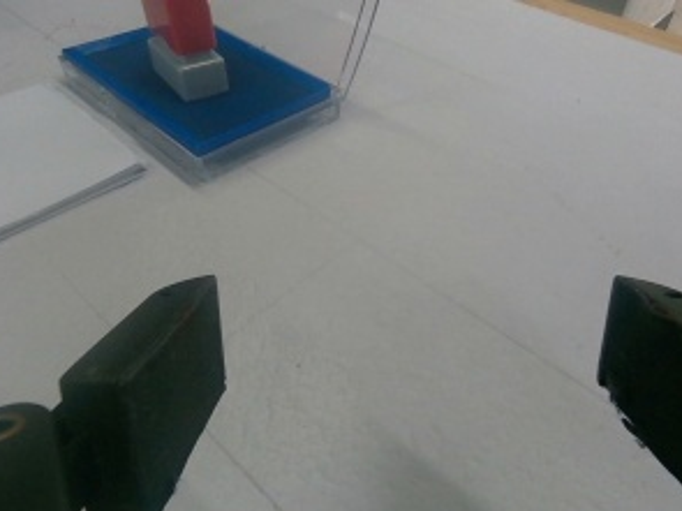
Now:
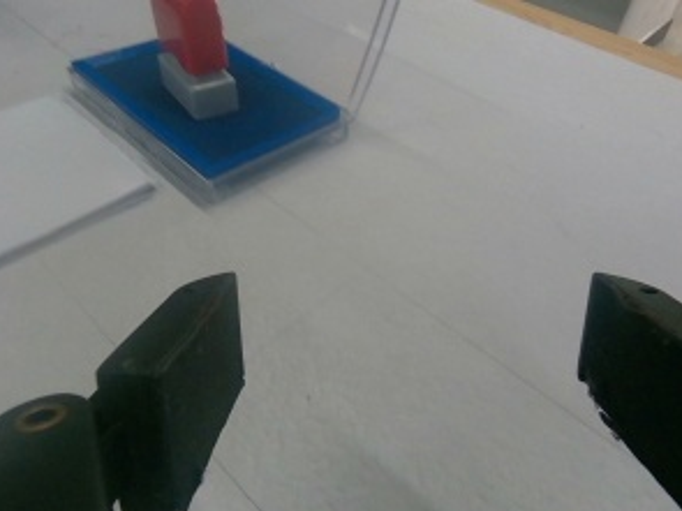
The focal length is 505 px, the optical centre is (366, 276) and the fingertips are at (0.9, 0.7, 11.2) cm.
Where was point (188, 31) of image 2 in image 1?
[175, 12]
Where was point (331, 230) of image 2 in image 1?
[323, 204]
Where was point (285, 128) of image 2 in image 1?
[275, 106]
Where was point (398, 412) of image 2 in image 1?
[391, 378]
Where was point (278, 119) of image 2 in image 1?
[268, 98]
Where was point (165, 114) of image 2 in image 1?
[155, 97]
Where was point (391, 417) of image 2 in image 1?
[384, 383]
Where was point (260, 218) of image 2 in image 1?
[251, 195]
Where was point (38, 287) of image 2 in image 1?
[27, 265]
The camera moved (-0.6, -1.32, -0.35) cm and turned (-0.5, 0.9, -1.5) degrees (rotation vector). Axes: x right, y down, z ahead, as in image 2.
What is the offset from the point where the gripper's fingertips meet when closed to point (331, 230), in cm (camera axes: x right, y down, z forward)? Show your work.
In image 1: (323, 204)
Lens distortion: small
With the camera's turn undone = (323, 204) rotated by (0.5, -0.9, 1.5) degrees = (317, 198)
Parallax in y = 198 − 230 = -32 px
Pixels from centre = 198 − 276 = -78 px
Depth = (focal length × move down − pixels from centre × move ahead) / parallax = (505 × (-1.32) − (-78) × (-0.35)) / (-32) = (-666.6 − 27.3) / (-32) = -693.9 / (-32) = 21.7 cm
Right of the camera = (x − centre x) × depth / focal length = (331 − 366) × 21.7 / 505 = -1.5 cm
Down from the camera = (y − centre y) × depth / focal length = (230 − 276) × 21.7 / 505 = -2.0 cm
Offset = (right, down, depth) − fingertips = (-1.5, -2.0, 21.7) − (0.9, 0.7, 11.2) = (-2.4, -2.7, 10.5) cm
If I closed now, would that point be between the fingertips? no
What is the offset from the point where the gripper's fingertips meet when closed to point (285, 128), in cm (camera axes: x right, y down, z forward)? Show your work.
In image 1: (275, 106)
Lens distortion: small
With the camera's turn undone = (275, 106) rotated by (0.5, -0.9, 1.5) degrees = (271, 98)
Parallax in y = 98 − 128 = -30 px
Pixels from centre = 98 − 276 = -178 px
Depth = (focal length × move down − pixels from centre × move ahead) / parallax = (505 × (-1.32) − (-178) × (-0.35)) / (-30) = (-666.6 − 62.3) / (-30) = -728.9 / (-30) = 24.3 cm
Right of the camera = (x − centre x) × depth / focal length = (285 − 366) × 24.3 / 505 = -3.9 cm
Down from the camera = (y − centre y) × depth / focal length = (128 − 276) × 24.3 / 505 = -7.1 cm
Offset = (right, down, depth) − fingertips = (-3.9, -7.1, 24.3) − (0.9, 0.7, 11.2) = (-4.8, -7.8, 13.1) cm
If I closed now, would that point be between the fingertips? no
